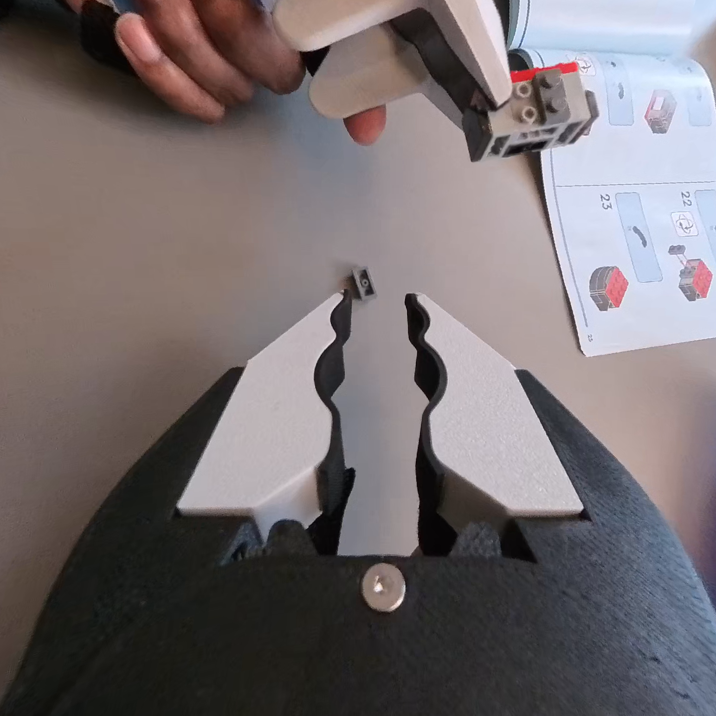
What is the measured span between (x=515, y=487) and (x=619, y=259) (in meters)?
0.195

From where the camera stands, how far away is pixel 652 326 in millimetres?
195

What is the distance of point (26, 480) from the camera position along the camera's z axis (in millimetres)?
156

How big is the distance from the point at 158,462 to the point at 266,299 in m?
0.111

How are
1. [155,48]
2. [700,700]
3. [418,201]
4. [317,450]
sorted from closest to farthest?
[700,700] < [317,450] < [155,48] < [418,201]

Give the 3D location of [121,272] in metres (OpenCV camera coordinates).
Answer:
(-0.103, -0.039, 0.170)

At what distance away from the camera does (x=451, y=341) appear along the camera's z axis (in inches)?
4.12

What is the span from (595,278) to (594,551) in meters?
0.182

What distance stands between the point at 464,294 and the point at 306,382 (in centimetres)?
12.3

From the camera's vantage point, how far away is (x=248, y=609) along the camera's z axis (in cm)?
5.2

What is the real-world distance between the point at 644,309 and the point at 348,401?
0.172m

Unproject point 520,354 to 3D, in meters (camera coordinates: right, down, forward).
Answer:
(0.084, -0.002, 0.185)

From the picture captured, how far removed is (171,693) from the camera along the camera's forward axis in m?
0.046

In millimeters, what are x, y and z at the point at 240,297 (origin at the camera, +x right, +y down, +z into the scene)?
(-53, -29, 175)

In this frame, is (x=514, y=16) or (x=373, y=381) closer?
(x=373, y=381)

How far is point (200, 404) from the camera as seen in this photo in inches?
3.43

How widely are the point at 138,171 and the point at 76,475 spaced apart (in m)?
0.135

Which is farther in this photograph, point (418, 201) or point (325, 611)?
point (418, 201)

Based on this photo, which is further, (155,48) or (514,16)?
(514,16)

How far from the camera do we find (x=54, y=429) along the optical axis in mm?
159

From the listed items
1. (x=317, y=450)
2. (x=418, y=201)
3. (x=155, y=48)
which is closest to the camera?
(x=317, y=450)

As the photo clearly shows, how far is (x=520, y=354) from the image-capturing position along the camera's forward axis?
0.185m

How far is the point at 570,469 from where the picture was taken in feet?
0.231
